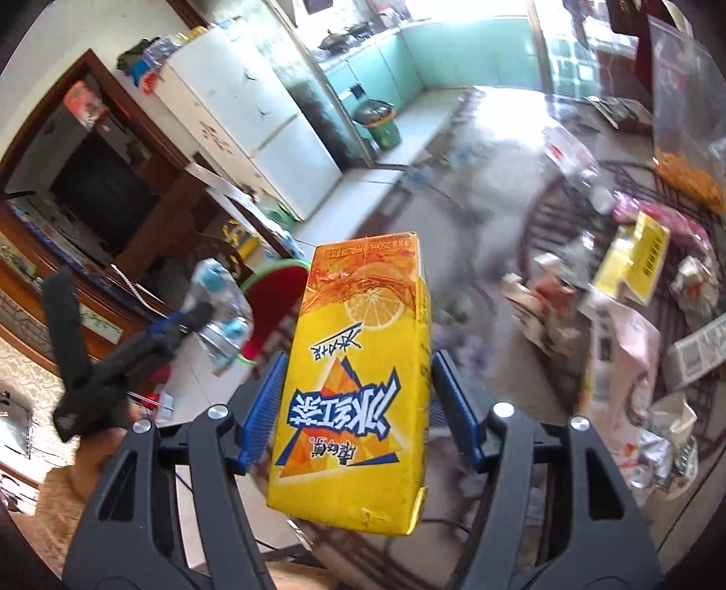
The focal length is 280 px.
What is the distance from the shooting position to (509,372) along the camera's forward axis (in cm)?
22.9

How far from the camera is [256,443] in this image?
7.3 centimetres

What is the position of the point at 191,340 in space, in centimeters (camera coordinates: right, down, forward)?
(-129.9, 42.9, 181.6)

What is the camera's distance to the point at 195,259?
26.08 inches

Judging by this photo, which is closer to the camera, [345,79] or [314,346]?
[314,346]

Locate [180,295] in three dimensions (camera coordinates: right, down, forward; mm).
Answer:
(-1692, 102, 2222)

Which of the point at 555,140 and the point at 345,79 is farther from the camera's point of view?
the point at 345,79

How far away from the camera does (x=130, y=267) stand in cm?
55.7

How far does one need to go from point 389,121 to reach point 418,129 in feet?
1.031

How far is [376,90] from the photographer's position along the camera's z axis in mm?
1939

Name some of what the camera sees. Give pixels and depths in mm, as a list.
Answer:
- boxy yellow carton [358,363]: 101 mm

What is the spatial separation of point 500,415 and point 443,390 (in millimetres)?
30

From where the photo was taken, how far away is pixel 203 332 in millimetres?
208

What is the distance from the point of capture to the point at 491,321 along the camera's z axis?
0.867ft

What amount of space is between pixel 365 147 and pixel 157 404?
235.9cm

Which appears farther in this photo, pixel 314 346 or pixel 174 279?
pixel 174 279

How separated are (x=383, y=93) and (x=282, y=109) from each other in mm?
1048

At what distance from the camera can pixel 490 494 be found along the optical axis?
0.148 feet
